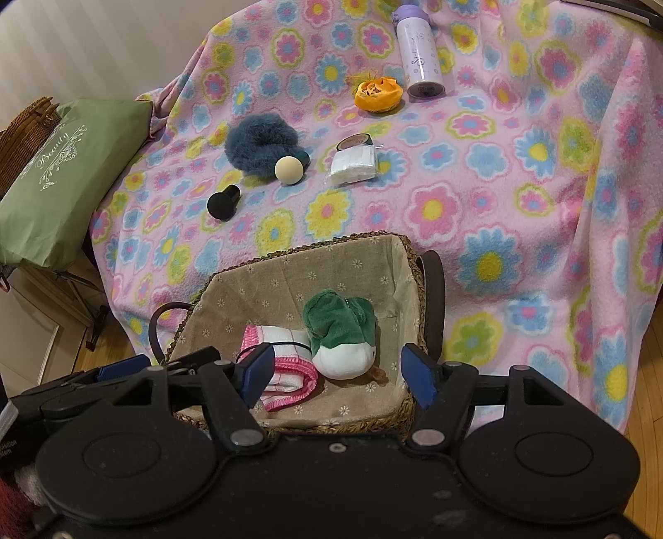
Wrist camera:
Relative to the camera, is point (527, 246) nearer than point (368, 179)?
yep
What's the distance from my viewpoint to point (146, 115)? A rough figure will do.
22 inches
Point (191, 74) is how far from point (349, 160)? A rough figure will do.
19 inches
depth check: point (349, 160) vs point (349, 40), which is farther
point (349, 40)
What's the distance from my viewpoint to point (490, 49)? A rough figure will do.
13 inches
